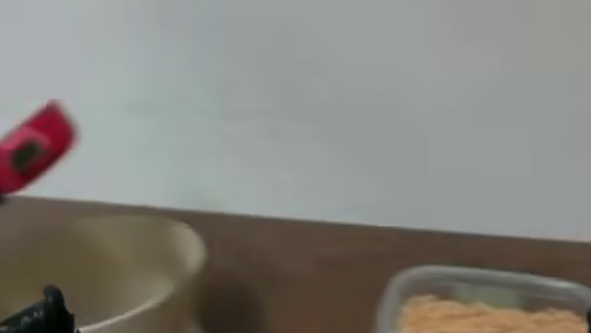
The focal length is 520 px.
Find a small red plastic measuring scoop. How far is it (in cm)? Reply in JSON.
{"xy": [19, 156], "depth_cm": 27.7}
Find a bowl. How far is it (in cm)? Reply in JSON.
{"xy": [123, 262], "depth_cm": 44.3}
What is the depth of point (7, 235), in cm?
67.2
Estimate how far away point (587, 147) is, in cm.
56.4
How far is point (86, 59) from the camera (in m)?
0.673
